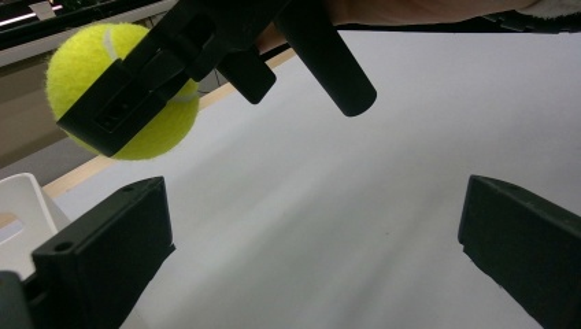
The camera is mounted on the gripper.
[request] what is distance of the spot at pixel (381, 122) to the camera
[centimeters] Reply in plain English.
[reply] The spot at pixel (381, 122) lies at roughly 35.9 centimeters from the camera.
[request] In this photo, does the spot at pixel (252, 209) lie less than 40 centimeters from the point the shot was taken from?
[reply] Yes
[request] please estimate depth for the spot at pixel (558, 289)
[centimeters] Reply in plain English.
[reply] The camera sees the spot at pixel (558, 289) at a depth of 6.2 centimeters.
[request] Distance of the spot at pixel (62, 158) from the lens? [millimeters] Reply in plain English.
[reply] In camera coordinates, the spot at pixel (62, 158) has a depth of 1942 millimeters.
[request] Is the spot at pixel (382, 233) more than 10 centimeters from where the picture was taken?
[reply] Yes
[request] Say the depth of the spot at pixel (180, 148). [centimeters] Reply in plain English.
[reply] The spot at pixel (180, 148) appears at a camera distance of 39.9 centimeters.
